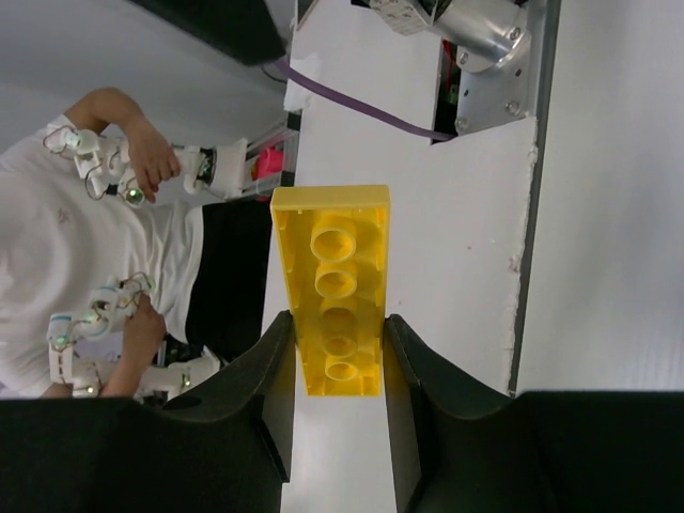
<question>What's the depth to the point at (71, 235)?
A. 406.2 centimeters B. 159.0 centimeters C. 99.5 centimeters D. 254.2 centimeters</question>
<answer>C.</answer>
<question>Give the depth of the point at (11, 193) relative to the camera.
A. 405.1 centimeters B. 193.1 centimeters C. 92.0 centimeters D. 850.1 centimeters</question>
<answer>C.</answer>
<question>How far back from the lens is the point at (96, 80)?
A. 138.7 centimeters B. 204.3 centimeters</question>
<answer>A.</answer>
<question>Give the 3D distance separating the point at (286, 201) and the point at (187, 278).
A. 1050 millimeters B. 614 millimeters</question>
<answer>A.</answer>
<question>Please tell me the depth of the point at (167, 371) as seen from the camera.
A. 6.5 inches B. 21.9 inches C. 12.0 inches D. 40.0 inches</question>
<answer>D.</answer>
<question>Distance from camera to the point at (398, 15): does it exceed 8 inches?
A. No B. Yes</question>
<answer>B.</answer>
